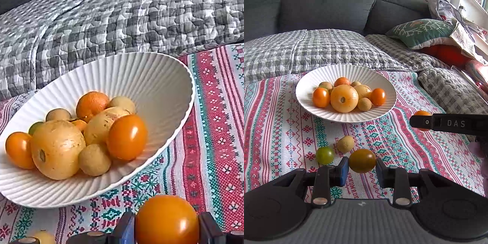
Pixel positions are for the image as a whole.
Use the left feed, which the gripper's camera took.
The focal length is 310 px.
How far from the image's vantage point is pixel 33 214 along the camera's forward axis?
27.8 cm

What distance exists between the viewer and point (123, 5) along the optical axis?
462 millimetres

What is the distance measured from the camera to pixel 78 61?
1.431ft

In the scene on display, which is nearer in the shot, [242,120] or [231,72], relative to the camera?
[242,120]

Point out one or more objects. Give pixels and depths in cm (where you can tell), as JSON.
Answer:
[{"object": "orange tomato", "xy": [167, 228], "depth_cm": 11.8}, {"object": "yellow fruit", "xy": [43, 237]}, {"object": "white ribbed bowl", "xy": [164, 73], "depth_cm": 31.1}]

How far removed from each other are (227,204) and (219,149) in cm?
5.7

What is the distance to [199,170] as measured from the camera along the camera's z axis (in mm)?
226

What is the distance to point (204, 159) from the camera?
0.778 feet

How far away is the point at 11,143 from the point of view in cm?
27.6

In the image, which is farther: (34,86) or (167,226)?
(34,86)

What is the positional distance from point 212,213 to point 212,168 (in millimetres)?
35

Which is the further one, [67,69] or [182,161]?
[67,69]

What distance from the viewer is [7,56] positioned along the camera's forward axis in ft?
1.596

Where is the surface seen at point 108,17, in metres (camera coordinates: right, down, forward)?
(-0.023, -0.154, 0.446)

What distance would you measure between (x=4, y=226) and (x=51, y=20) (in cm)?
35.6

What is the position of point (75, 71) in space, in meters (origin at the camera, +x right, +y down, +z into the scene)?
(-0.058, -0.062, 0.380)

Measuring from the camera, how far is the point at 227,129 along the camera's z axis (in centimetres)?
26.2

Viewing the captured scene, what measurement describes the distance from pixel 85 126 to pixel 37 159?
56 millimetres
